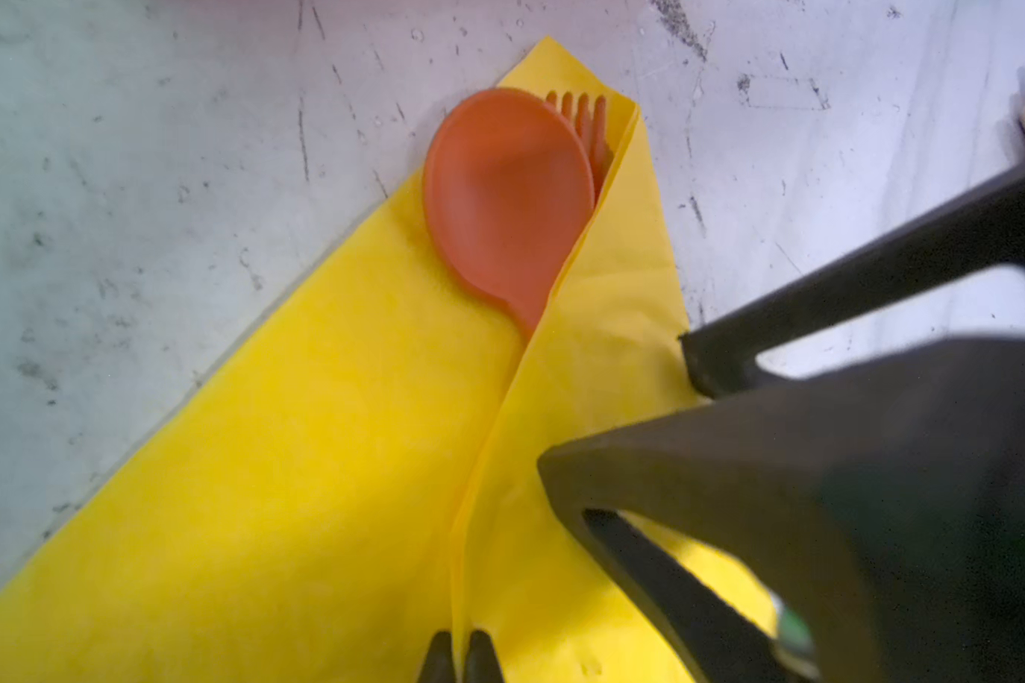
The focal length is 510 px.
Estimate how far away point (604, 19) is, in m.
0.161
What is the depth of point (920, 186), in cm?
21.3
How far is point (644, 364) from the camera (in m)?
0.120
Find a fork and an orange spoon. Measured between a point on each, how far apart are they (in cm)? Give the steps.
Fork: pixel (592, 136), depth ≈ 12.3 cm
Orange spoon: pixel (508, 186), depth ≈ 11.4 cm
Gap across the image ≈ 2.6 cm
Depth gap = 12.3 - 11.4 = 0.9 cm
Total distance = √(gap across the image² + depth gap²) = √(2.6² + 0.9²) = 2.8 cm
